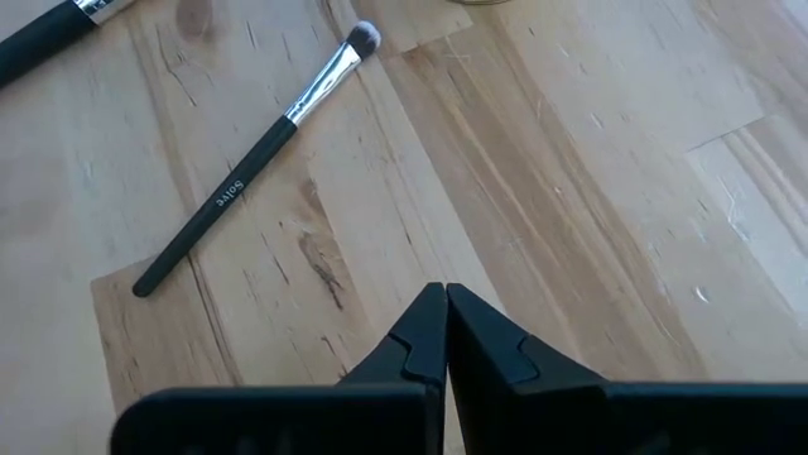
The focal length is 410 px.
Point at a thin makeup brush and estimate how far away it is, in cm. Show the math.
Pixel: (362, 42)
Edge pixels: (143, 296), (374, 28)
Span in pixels = √((374 − 143)² + (296 − 28)²) = 354 px
Real span ≈ 13.7 cm
Depth = focal length × real span / span in pixels = 410 × 13.7 / 354 = 15.9 cm
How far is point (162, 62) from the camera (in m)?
0.178
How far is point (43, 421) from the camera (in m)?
0.137
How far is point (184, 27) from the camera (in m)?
0.183
